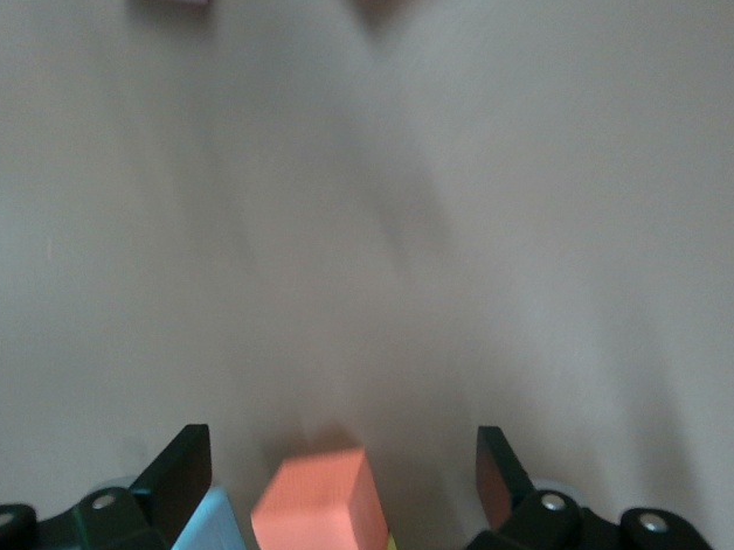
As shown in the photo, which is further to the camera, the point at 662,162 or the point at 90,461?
the point at 90,461

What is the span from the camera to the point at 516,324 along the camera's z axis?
27.7 cm

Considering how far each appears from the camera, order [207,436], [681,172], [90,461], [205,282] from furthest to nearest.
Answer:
1. [90,461]
2. [205,282]
3. [681,172]
4. [207,436]

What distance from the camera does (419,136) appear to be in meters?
0.27

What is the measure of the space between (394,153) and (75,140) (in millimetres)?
219

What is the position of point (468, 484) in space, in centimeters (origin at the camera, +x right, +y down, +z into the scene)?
(6.7, 13.8, 29.5)

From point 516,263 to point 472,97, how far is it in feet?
0.33

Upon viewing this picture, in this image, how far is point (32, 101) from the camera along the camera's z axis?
31.2 centimetres

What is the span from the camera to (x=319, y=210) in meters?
0.29

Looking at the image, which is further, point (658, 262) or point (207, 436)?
point (658, 262)

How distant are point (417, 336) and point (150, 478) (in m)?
0.19

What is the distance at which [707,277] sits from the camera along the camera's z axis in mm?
256

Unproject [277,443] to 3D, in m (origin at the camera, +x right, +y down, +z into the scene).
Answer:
(-0.062, 0.117, 0.313)

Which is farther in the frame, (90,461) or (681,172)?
(90,461)

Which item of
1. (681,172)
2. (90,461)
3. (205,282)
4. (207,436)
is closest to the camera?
(207,436)

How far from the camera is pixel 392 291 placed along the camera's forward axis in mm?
287

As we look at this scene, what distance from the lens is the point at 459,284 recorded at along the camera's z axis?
0.28 metres

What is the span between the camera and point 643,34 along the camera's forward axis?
0.25 metres

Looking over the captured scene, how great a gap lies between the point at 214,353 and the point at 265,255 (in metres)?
0.08

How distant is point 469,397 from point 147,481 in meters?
0.21

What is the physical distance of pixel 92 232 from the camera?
1.038ft

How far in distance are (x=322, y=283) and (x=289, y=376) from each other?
69mm

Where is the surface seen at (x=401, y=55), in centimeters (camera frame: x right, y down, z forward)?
(2.0, -13.0, 26.9)
